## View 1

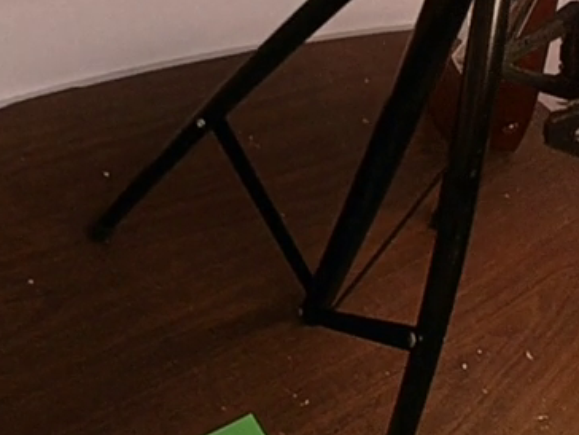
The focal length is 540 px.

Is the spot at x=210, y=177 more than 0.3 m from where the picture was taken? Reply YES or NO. YES
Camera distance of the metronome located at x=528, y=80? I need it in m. approximately 0.306 m
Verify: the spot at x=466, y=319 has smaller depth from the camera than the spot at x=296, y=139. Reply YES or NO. YES
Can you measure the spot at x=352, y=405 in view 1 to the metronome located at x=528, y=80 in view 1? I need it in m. approximately 0.240 m
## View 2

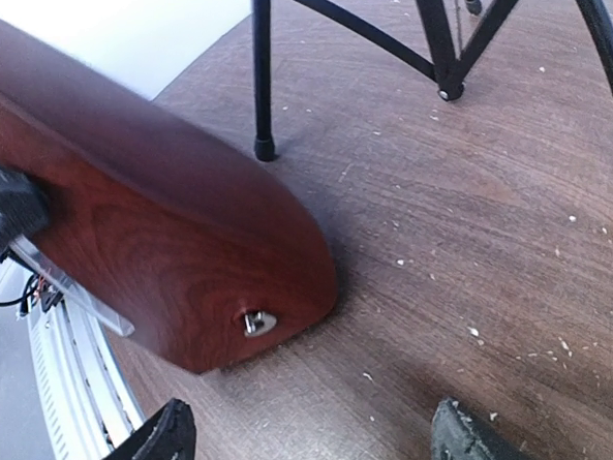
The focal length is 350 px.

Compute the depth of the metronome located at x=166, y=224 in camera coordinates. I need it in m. approximately 0.115 m
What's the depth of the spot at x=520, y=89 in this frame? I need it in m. approximately 0.229 m
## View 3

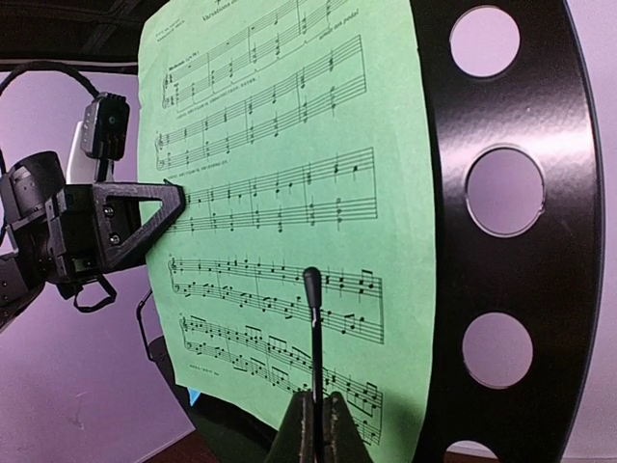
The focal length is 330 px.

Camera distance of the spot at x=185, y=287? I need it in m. approximately 0.204 m
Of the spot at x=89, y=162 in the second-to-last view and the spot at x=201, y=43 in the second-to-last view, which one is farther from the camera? the spot at x=201, y=43 in the second-to-last view
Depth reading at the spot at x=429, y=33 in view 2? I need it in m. approximately 0.203 m
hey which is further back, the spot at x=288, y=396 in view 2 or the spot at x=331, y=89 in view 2 the spot at x=331, y=89 in view 2
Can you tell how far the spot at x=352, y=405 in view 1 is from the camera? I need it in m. approximately 0.342 m
